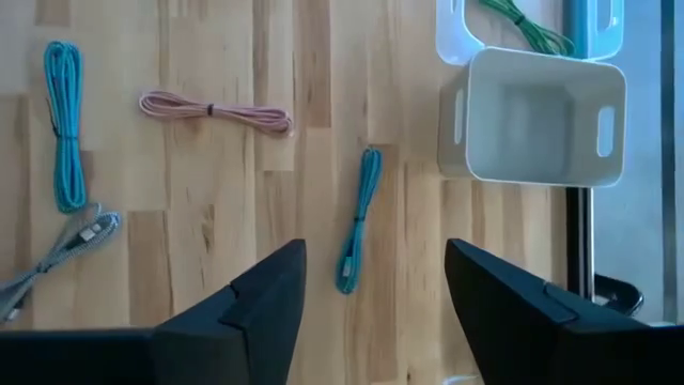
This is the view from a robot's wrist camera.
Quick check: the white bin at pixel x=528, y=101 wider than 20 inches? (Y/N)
N
